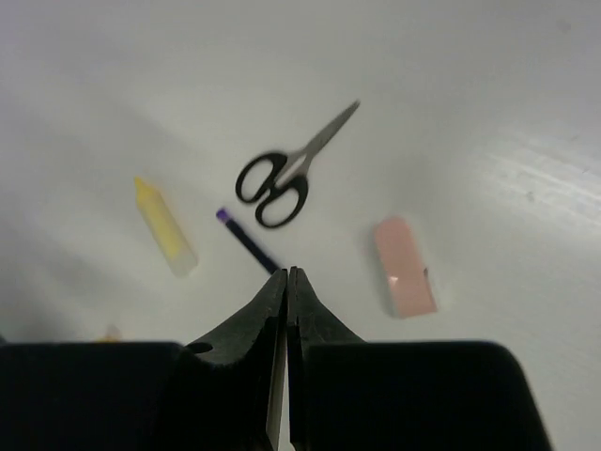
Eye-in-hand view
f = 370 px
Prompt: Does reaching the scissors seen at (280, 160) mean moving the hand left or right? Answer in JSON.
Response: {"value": "left"}

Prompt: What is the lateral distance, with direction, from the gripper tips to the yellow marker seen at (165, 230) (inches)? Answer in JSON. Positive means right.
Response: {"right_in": -4.3}

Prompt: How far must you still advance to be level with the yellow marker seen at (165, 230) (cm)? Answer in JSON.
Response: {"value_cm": 12.0}

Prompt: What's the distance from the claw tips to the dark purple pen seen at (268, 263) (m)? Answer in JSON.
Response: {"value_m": 0.139}

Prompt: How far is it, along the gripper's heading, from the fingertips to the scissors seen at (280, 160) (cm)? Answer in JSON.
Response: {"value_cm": 14.3}

